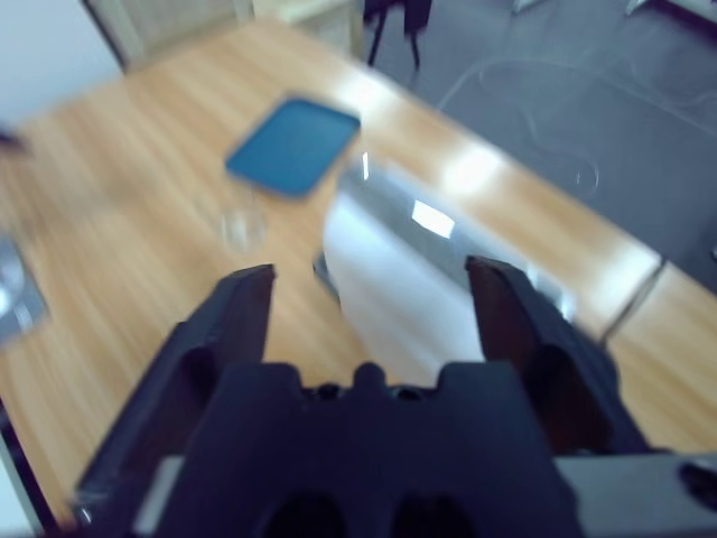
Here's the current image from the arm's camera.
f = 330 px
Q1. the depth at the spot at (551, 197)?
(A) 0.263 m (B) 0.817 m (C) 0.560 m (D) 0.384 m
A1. C

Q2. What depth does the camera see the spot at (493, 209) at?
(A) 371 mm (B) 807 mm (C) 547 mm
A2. C

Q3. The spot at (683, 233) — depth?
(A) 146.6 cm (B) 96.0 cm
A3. A

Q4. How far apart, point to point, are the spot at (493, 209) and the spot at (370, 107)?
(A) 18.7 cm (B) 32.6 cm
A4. B

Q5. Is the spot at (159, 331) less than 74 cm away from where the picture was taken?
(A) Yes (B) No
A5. A

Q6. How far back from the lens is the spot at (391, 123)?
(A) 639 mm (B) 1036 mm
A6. A

